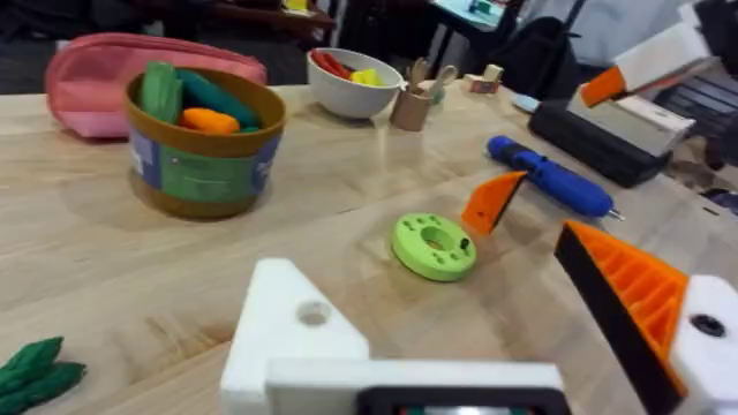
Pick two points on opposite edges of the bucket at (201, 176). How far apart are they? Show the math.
Physical size ≈ 12.2 cm
Edges: (130, 142), (278, 142)
Size in the image = 278 − 130 = 148 px
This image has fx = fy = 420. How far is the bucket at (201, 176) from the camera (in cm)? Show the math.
Depth = focal length × physical size ÷ size in the image = 420 × 12.2 ÷ 148 = 34.6 cm
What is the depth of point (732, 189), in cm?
137.4
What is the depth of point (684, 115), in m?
1.600
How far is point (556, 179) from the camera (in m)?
0.618
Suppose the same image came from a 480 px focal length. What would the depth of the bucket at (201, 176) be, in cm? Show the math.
Depth = focal length × physical size ÷ size in the image = 480 × 12.2 ÷ 148 = 39.6 cm
